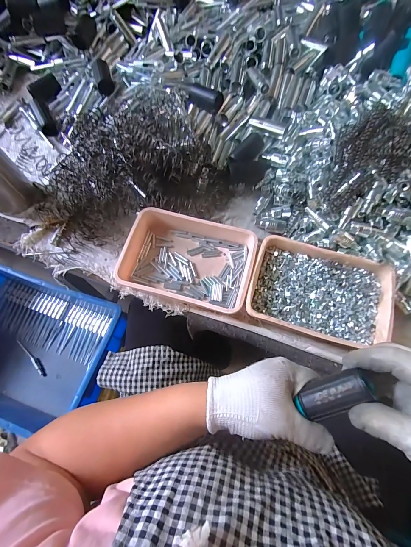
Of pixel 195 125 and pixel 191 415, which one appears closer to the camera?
pixel 191 415

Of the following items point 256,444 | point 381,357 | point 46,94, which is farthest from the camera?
point 46,94

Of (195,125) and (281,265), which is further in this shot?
(195,125)

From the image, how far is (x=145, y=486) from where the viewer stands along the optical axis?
0.760ft

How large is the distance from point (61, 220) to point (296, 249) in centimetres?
40.3

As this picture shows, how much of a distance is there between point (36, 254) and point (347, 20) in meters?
0.722

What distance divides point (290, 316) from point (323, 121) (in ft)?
1.159

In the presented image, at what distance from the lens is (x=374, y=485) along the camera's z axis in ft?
1.457

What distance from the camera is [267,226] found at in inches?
18.87

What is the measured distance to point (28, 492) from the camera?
222mm

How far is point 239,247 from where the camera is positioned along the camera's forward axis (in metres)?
0.472

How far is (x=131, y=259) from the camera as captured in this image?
458 millimetres

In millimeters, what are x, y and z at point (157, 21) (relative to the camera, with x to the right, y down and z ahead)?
(-106, -554, 628)

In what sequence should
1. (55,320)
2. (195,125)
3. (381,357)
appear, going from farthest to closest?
(55,320) > (195,125) > (381,357)

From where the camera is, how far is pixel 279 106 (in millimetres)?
549

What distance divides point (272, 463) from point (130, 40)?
33.55 inches

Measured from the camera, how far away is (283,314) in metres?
0.422

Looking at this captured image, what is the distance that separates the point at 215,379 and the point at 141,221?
289 mm

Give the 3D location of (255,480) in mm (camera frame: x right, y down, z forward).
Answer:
(46, 191, 252)

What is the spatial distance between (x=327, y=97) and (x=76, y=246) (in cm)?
53.6

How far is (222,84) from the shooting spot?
1.911ft

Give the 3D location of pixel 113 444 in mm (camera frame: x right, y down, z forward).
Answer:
(-89, 167, 269)

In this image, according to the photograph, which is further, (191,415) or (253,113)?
(253,113)
